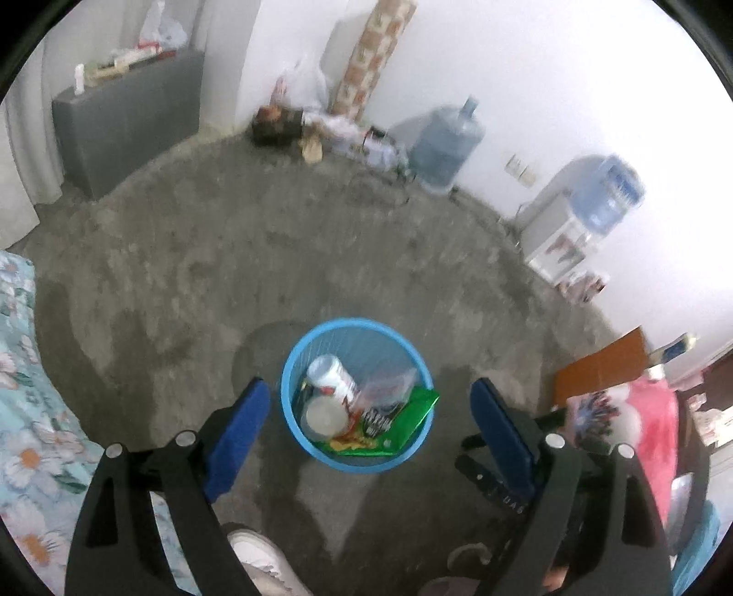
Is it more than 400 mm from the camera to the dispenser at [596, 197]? yep
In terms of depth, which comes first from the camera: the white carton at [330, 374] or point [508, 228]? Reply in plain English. That's the white carton at [330, 374].
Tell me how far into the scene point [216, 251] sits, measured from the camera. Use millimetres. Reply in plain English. Around 684 mm.
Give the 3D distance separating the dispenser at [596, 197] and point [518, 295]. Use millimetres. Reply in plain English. It comes to 607 mm.
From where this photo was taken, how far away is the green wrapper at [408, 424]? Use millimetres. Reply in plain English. The green wrapper at [408, 424] sits about 425 mm away.
